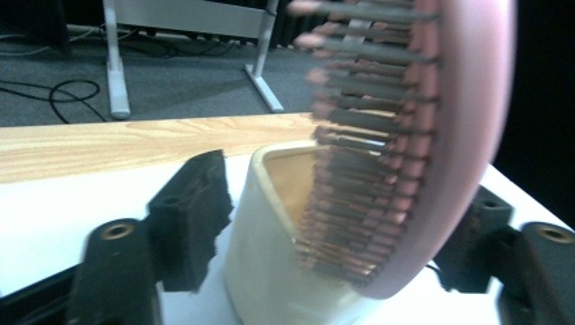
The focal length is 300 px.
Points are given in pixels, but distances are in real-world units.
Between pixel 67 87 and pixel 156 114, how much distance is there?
38.9 cm

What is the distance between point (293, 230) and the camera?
4.62 inches

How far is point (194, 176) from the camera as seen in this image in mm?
82

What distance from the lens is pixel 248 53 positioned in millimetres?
2010

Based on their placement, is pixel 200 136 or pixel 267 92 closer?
pixel 200 136

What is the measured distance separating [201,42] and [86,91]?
2.871 ft

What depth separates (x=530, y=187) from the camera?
0.955 metres

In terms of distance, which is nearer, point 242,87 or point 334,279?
point 334,279

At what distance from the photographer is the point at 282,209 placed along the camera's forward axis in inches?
4.89

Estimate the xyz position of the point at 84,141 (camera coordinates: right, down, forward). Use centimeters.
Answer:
(-20.2, -2.2, 29.1)

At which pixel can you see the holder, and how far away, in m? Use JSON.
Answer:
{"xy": [271, 259], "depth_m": 0.131}

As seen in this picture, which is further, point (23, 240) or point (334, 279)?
point (23, 240)

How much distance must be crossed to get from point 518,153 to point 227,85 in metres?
1.344

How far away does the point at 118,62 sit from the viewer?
4.504ft

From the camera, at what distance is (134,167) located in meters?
0.284

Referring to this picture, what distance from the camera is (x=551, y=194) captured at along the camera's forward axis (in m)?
0.913

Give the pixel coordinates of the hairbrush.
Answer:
[408, 150]

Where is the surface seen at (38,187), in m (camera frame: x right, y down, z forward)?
(-0.188, 0.018, 0.221)

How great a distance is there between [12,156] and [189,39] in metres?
1.870
